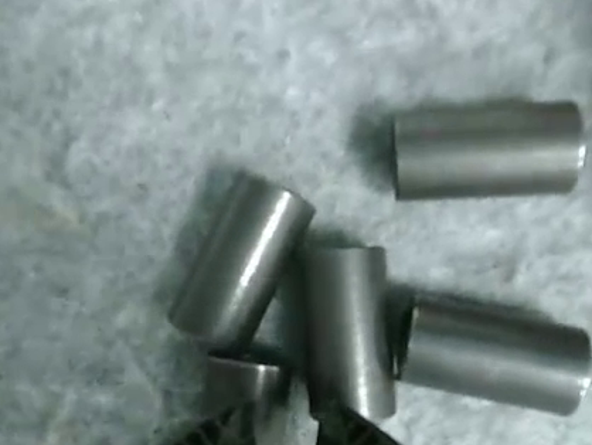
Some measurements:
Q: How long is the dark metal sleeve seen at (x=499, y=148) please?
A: 3.4 cm
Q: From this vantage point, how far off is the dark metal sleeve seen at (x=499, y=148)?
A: 11.8 cm
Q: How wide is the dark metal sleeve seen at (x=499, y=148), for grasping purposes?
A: 1.7 cm
